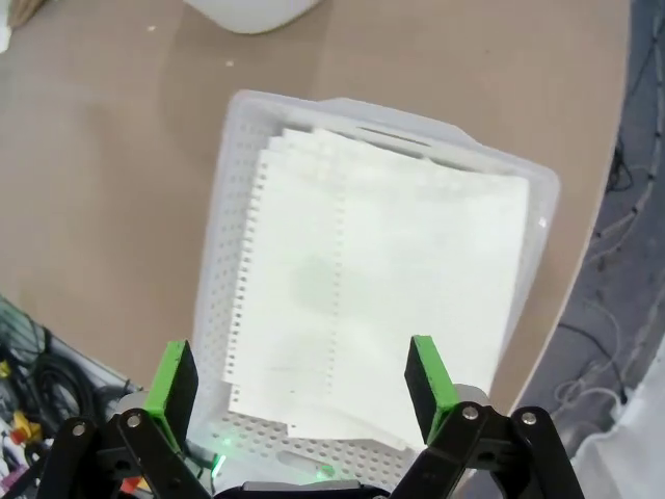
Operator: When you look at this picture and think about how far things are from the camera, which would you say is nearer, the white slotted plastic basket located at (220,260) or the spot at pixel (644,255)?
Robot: The white slotted plastic basket located at (220,260) sits closer.
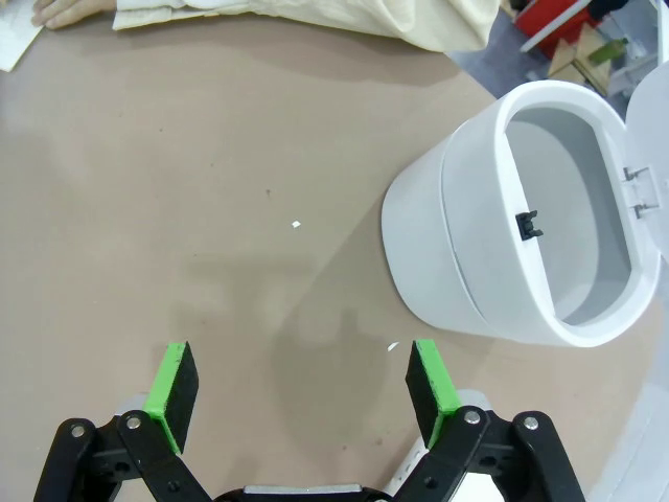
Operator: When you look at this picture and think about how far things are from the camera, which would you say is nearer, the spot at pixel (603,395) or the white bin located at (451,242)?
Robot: The white bin located at (451,242) sits closer.
